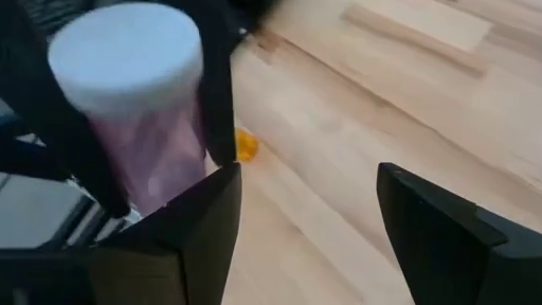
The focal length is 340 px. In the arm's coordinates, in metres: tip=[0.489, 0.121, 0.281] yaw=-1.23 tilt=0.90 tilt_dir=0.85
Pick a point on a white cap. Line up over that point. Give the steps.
White cap: pixel (127, 55)
Where the gripper would land: (313, 176)
Gap right in the picture ≈ -0.002 m
Gap up in the picture ≈ 0.008 m
Picture right, in the arm's axes = (cos(yaw), sin(yaw)) = (cos(-1.23), sin(-1.23)) = (0.334, -0.942)
Picture up, in the arm's axes = (-sin(yaw), cos(yaw)) = (0.942, 0.334)
Move = gap right · picture right + gap up · picture up = -0.002 · (0.334, -0.942) + 0.008 · (0.942, 0.334) = (0.007, 0.005) m
Goal = tip + move = (0.489, 0.121) + (0.007, 0.005) = (0.496, 0.126) m
Length of the move = √(0.007² + 0.005²) = 0.009 m
Already lined up (within 0.02 m)? 0.009 < 0.02, so yes
